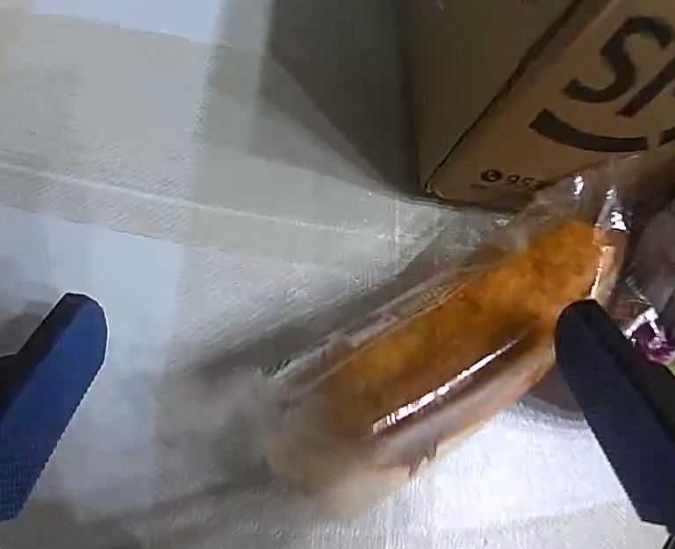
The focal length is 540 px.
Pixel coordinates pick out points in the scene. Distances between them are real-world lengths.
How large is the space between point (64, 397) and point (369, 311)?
0.313ft

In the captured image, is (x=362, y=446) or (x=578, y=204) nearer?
(x=362, y=446)

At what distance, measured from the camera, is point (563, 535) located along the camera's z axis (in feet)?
0.53

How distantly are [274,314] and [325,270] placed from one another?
0.84 inches

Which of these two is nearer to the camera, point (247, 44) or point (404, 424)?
point (404, 424)

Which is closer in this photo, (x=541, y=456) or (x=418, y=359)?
(x=418, y=359)

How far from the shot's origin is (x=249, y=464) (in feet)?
0.47

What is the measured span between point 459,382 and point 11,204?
0.13 meters

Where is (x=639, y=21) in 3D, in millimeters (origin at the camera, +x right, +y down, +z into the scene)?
(67, -51, 95)

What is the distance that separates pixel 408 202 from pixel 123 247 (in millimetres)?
94

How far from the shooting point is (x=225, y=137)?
16.9 cm

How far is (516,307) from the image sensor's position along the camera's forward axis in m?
0.13

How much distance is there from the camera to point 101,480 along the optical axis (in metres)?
0.13

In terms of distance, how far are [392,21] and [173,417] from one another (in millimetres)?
173

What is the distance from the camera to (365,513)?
14.6 centimetres

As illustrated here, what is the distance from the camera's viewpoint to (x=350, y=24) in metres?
0.20

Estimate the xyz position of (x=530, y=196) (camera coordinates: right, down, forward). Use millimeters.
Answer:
(64, -24, 171)

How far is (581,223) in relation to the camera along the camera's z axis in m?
0.15

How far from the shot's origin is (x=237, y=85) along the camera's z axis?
6.92 inches

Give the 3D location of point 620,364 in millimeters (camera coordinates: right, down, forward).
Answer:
(50, 19, 87)

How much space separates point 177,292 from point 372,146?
0.08 meters
